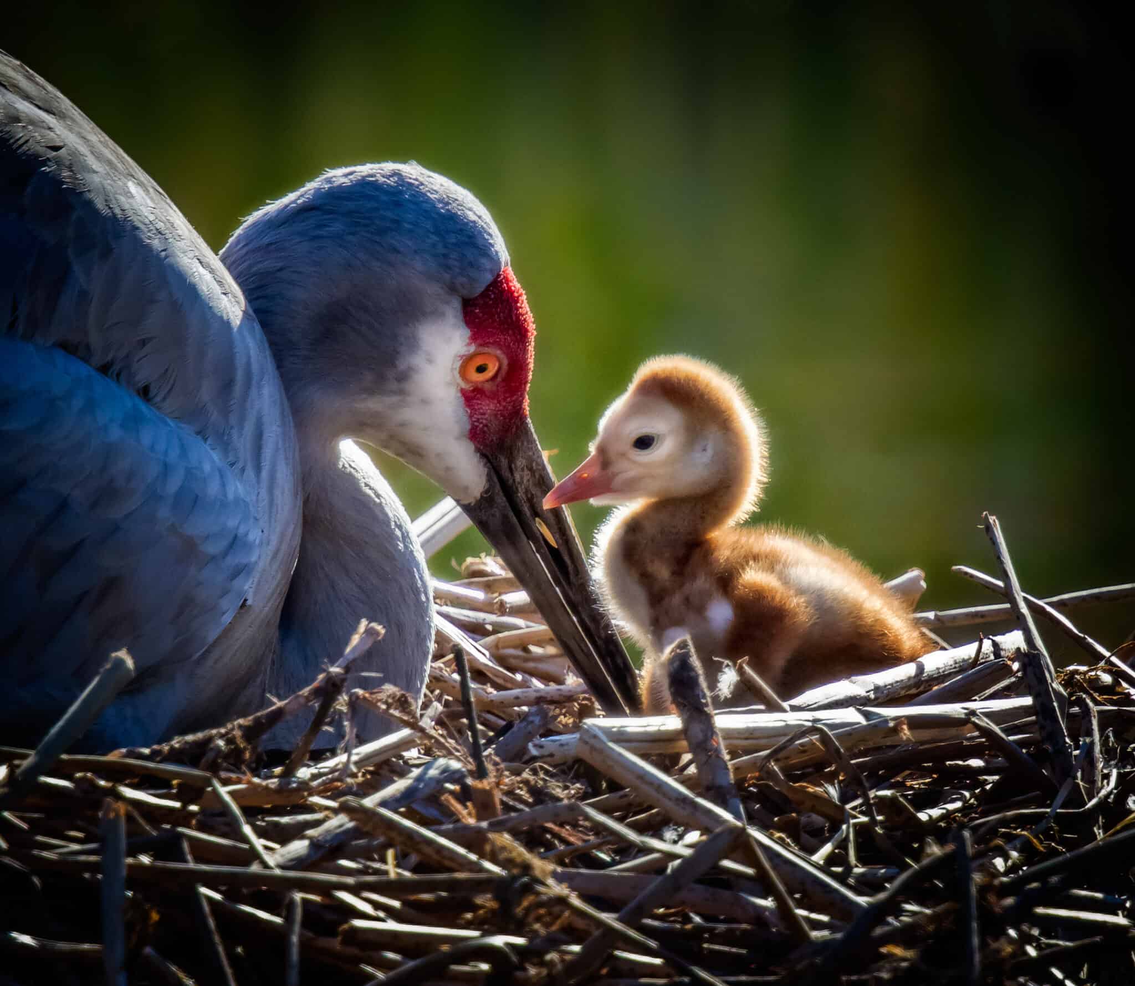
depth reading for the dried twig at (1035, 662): 81.1 centimetres
